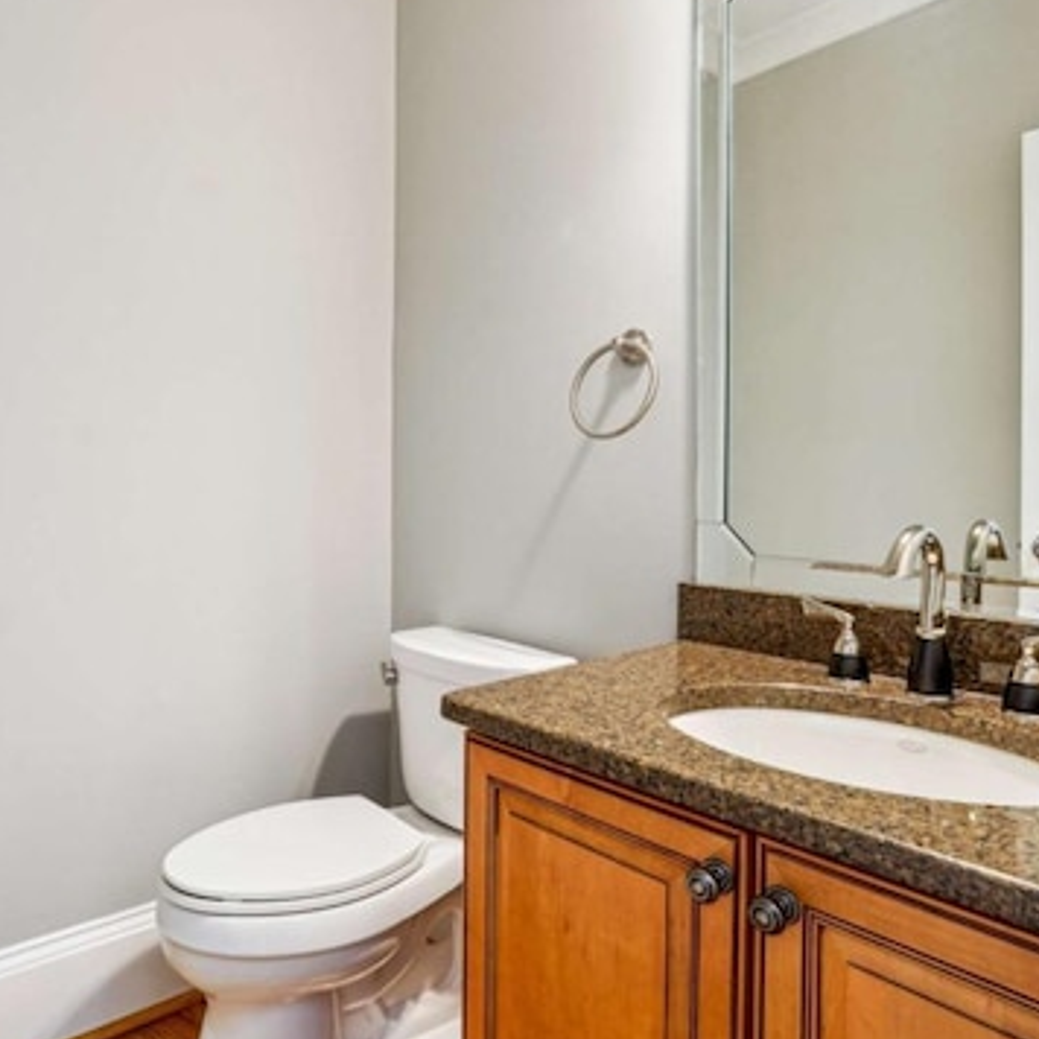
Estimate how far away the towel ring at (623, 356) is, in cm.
146.2
